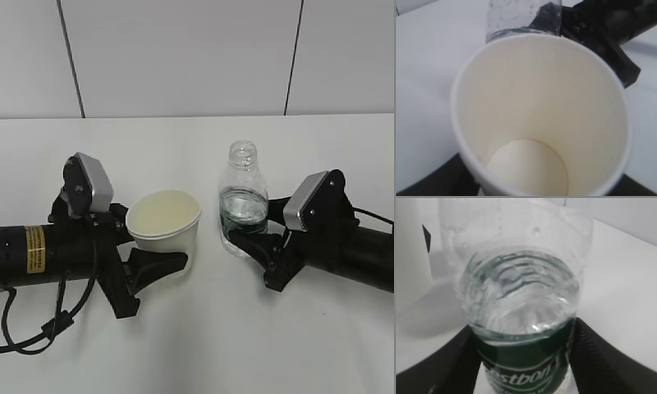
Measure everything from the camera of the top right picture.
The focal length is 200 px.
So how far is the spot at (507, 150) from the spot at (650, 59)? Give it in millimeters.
311 mm
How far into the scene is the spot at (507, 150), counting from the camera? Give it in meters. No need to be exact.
0.16 m
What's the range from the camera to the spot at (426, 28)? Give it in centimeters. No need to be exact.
39 cm
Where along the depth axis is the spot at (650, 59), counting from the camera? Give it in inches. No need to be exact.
14 in
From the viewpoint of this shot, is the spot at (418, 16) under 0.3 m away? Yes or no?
no
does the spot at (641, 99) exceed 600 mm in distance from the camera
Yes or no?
no
